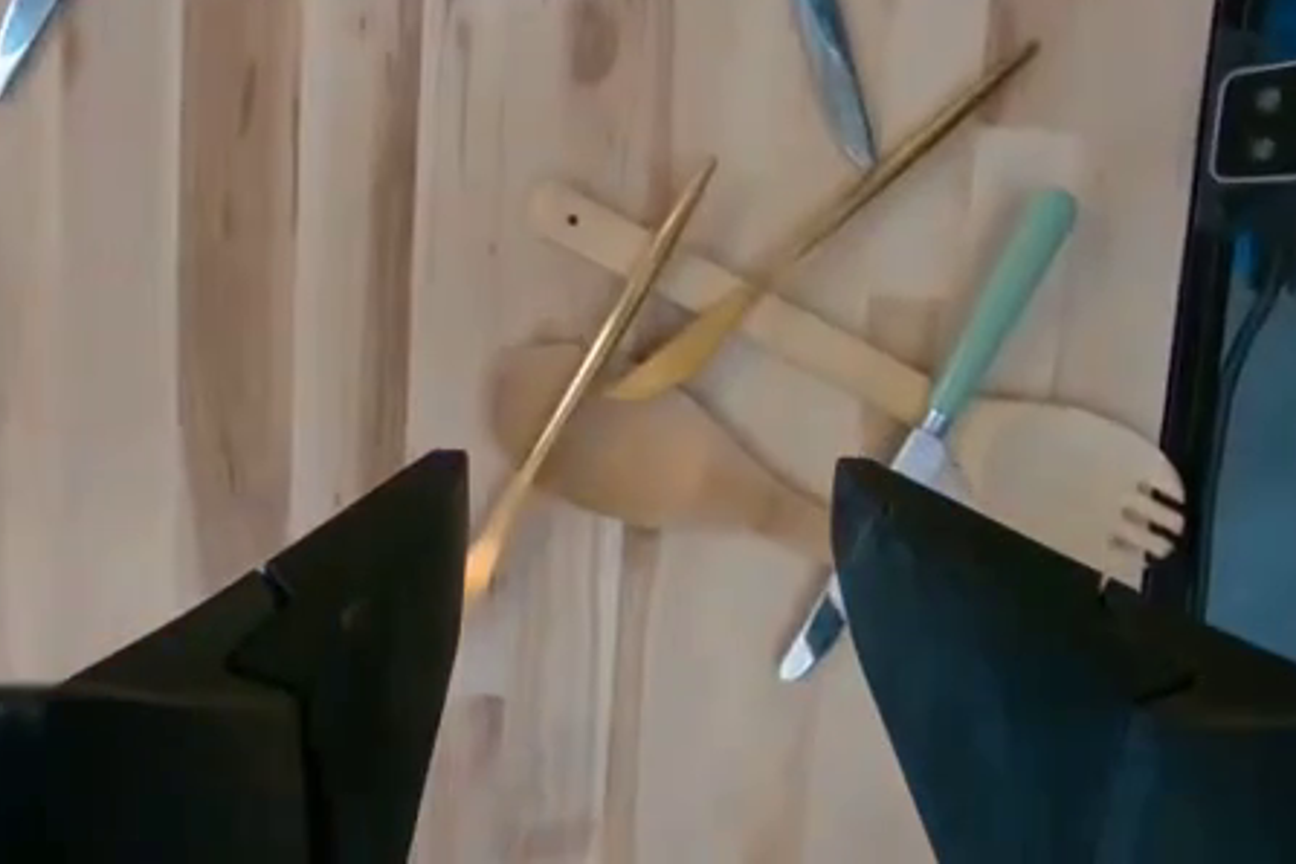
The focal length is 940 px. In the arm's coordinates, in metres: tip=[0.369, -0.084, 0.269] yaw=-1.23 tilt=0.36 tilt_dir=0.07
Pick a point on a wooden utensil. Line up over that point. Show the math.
Wooden utensil: at (676, 360)
Where the gripper would land: (525, 400)
Error right in the image ~ 0.058 m
Error up in the image ~ 0.015 m
Image right, in the arm's axes = (cos(yaw), sin(yaw)) = (cos(-1.23), sin(-1.23)) = (0.334, -0.942)
Image up, in the arm's axes = (-sin(yaw), cos(yaw)) = (0.942, 0.334)
Move = error right * image right + error up * image up = 0.058 * (0.334, -0.942) + 0.015 * (0.942, 0.334) = (0.034, -0.050) m
Goal = tip + move = (0.369, -0.084) + (0.034, -0.050) = (0.403, -0.134) m
Distance to move = sqrt(0.034**2 + (-0.050)**2) = 0.060 m
Lined up already (within 0.02 m)? 0.060 >= 0.02, so no
